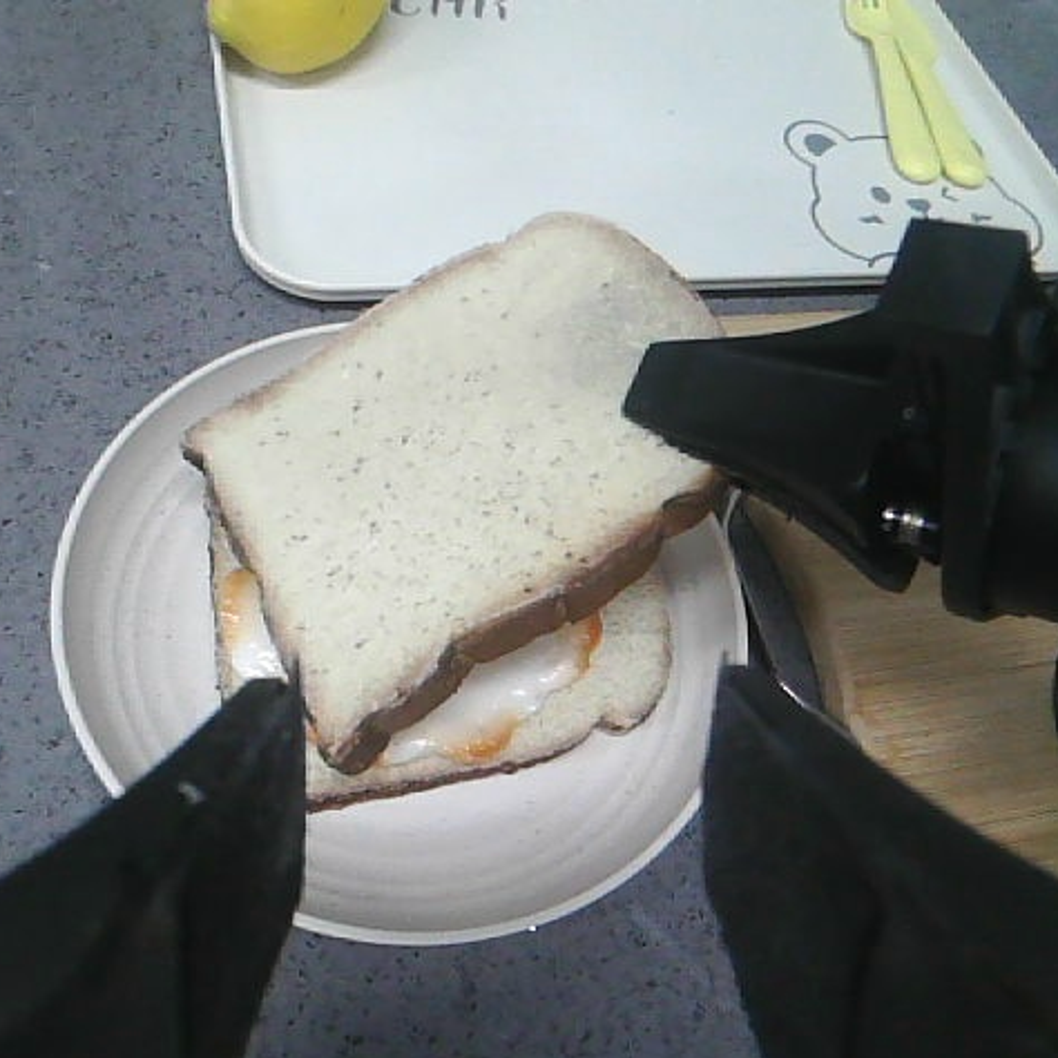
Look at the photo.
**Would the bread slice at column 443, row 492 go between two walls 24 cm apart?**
Yes

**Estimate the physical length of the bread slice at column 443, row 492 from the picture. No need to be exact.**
Around 14 cm

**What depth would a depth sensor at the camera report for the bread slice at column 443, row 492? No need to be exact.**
Around 26 cm

